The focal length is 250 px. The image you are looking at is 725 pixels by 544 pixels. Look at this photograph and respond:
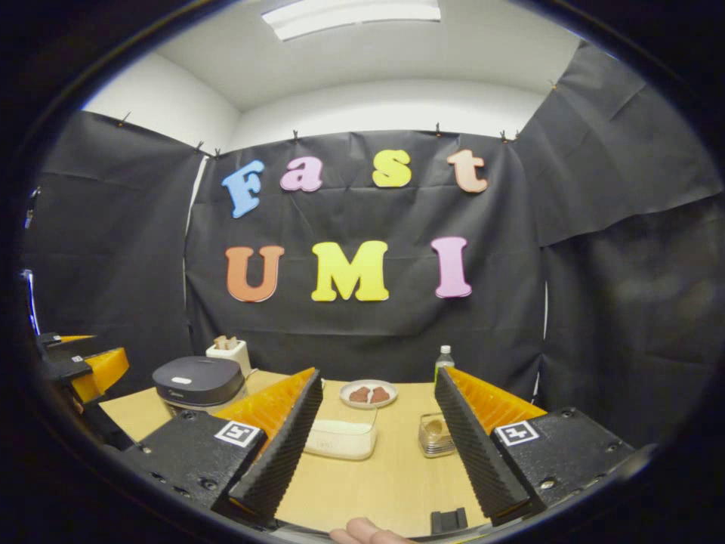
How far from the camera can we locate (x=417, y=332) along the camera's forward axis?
3.450ft

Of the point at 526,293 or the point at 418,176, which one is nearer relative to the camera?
the point at 526,293

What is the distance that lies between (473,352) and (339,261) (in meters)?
0.80

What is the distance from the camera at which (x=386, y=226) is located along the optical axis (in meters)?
1.14

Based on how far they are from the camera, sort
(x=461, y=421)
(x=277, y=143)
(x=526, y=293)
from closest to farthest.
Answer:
(x=461, y=421) → (x=526, y=293) → (x=277, y=143)

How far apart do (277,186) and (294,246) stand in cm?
40.2

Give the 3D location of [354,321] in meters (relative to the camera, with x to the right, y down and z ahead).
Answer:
(-0.037, 0.255, 1.088)

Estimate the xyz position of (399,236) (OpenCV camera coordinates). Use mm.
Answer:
(171, -192, 1126)

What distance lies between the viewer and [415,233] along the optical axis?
1111 mm

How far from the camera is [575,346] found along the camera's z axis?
2.179 ft

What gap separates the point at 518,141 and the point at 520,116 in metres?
0.72

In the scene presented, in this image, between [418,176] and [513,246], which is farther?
[418,176]

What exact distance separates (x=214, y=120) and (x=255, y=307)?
2.07 metres

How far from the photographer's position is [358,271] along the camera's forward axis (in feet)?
3.69

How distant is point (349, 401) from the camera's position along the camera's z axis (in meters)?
0.67

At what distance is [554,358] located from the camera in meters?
0.79

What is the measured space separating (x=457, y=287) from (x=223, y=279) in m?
1.14

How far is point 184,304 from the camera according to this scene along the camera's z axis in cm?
104.6

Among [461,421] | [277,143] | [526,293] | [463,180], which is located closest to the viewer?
[461,421]

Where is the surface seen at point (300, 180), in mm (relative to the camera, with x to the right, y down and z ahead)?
(-326, -545, 1167)

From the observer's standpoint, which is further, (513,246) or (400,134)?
(400,134)

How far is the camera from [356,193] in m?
1.15

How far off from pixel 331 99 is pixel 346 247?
5.816ft
